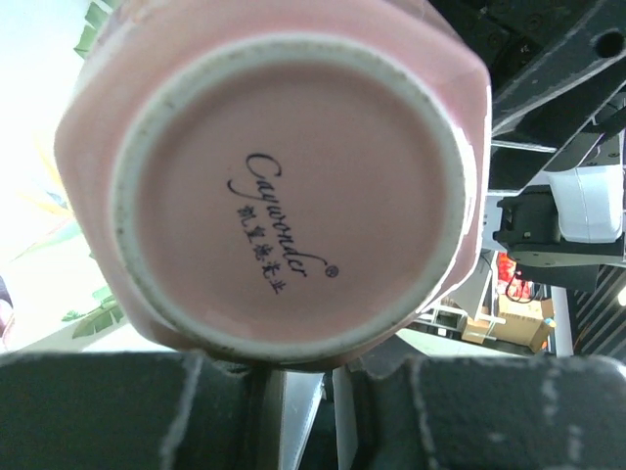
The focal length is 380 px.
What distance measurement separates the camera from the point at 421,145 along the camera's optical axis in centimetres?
6.1

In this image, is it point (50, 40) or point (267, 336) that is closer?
point (267, 336)

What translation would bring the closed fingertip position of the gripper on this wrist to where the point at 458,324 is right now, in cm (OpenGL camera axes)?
(147.5, -88.3, -380.5)

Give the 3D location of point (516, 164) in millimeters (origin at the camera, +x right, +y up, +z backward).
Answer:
(88, 32, -167)

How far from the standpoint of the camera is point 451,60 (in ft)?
0.207

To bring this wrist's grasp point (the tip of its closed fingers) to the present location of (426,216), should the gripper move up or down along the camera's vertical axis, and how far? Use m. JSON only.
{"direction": "up", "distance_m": 0.021}

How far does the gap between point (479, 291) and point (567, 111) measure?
1219mm

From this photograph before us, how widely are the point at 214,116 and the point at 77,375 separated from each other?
0.039 meters

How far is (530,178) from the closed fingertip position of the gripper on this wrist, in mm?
109

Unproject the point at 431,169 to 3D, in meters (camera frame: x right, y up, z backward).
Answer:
(0.019, 0.011, -0.063)

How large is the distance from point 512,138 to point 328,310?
0.385 feet

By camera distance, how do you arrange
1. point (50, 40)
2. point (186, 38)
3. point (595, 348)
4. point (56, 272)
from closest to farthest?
1. point (186, 38)
2. point (50, 40)
3. point (56, 272)
4. point (595, 348)

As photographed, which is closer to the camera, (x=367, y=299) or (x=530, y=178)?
(x=367, y=299)

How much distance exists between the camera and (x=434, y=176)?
6.4cm

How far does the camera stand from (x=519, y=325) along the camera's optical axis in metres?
3.585

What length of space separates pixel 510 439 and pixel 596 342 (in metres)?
3.411

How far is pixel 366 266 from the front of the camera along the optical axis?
7.1 centimetres

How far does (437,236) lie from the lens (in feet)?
0.226

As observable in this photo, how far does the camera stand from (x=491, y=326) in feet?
12.314

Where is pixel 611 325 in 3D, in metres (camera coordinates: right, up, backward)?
(2.051, -0.609, -2.625)

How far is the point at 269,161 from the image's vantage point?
0.061 meters

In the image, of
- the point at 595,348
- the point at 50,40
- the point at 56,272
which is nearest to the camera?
the point at 50,40

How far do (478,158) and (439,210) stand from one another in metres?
0.013

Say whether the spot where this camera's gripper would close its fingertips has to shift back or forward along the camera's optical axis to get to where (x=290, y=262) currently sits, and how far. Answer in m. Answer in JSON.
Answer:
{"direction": "back", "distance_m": 0.079}

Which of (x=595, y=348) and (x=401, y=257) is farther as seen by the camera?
(x=595, y=348)

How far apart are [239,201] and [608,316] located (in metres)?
3.390

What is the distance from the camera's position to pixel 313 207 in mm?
65
